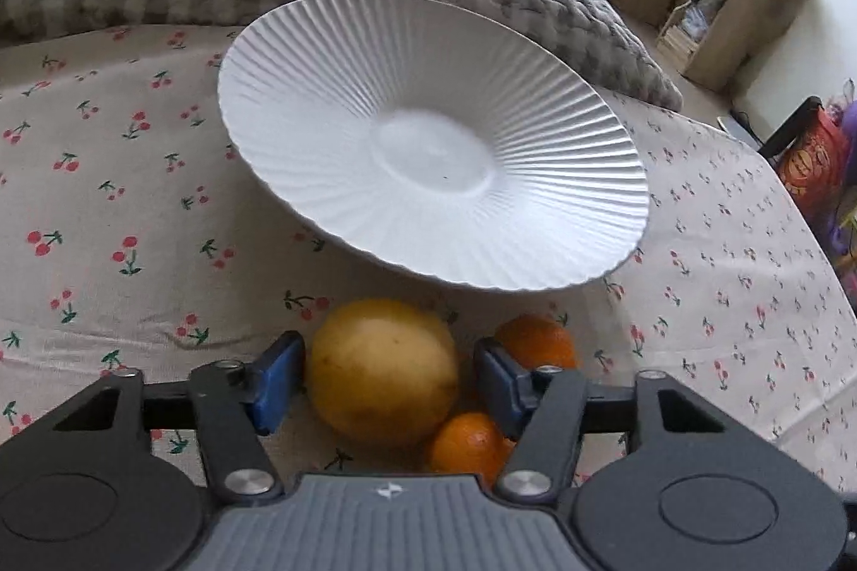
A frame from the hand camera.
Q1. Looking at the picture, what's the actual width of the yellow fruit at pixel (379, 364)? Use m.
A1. 0.047

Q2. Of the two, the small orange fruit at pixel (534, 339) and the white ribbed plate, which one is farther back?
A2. white ribbed plate

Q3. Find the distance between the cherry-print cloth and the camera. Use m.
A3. 0.169

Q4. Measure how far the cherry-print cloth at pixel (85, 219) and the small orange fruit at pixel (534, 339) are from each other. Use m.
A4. 0.184

